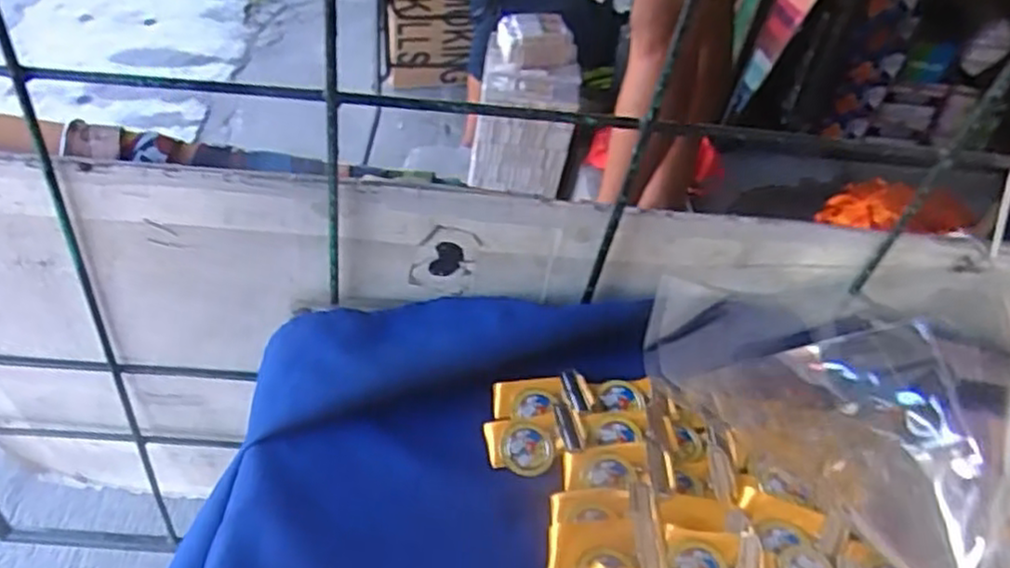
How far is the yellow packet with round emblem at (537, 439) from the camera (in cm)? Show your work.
Edges: (487, 455), (578, 431)
Real span ≈ 6.7 cm
Span in the image = sqrt((578 - 487)^2 + (455 - 431)^2) = 94 px
Focal length ≈ 720 px
Distance = focal length * real span / span in the image = 720 * 6.7 / 94 = 51.3 cm
